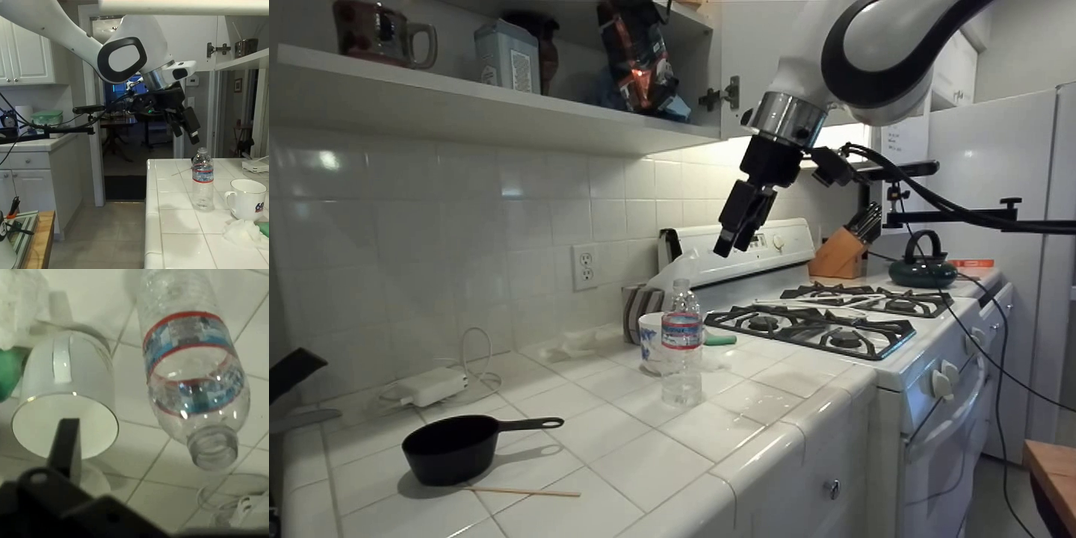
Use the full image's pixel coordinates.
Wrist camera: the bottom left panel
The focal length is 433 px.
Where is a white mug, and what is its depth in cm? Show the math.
Pixel: (68, 384)
Edges: (20, 391), (114, 396)
Size in pixels = √((114 − 20)² + (396 − 391)²) = 94 px
Actual size ≈ 7.6 cm
Distance = focal length × actual size / size in pixels = 433 × 7.6 / 94 = 35.0 cm
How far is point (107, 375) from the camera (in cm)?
37.9
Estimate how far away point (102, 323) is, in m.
0.414
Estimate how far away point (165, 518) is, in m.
0.673
